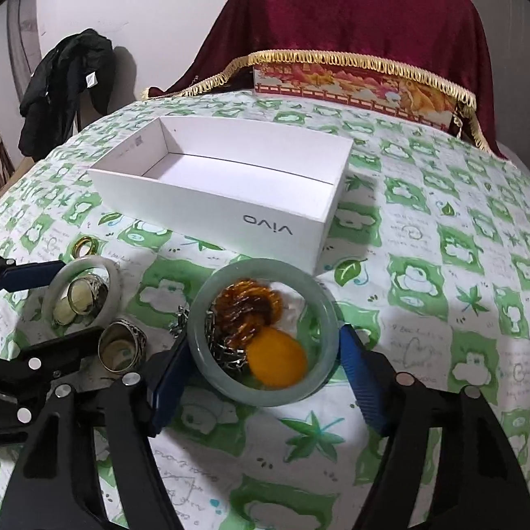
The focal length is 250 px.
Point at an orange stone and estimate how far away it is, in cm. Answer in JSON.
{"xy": [278, 363], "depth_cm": 10.2}
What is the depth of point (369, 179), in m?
0.202
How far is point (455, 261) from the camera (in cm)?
14.7
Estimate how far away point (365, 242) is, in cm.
15.9
